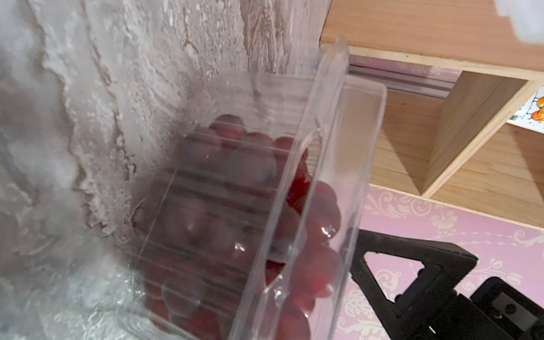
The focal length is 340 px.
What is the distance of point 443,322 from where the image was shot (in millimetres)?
221

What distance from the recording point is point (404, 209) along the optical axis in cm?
82.5

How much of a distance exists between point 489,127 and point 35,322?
50.3 centimetres

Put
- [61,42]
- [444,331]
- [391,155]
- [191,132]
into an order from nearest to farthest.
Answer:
[61,42], [191,132], [444,331], [391,155]

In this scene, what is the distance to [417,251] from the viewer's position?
213 millimetres

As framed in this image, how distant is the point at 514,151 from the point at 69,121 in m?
0.82

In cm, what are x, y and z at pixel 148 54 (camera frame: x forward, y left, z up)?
(11.4, 4.2, 3.6)

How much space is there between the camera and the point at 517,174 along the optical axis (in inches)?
28.33

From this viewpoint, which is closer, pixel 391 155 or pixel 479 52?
pixel 479 52

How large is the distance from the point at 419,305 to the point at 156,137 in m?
0.18

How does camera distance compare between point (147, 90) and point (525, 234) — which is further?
point (525, 234)

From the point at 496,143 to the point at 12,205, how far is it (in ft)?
2.71

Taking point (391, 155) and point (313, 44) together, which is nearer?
point (313, 44)

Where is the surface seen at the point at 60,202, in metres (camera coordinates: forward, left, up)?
(0.087, 0.059, -0.008)

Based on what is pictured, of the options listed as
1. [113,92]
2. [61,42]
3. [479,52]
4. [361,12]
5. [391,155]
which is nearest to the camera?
[61,42]

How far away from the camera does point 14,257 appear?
76mm

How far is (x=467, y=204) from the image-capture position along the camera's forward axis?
0.71 m

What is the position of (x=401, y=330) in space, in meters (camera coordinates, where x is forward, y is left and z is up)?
(0.220, -0.077, -0.093)

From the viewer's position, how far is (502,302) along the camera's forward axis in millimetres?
209

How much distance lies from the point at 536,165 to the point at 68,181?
82.6 centimetres

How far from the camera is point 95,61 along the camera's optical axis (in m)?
0.09

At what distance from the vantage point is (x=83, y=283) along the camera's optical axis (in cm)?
10.3
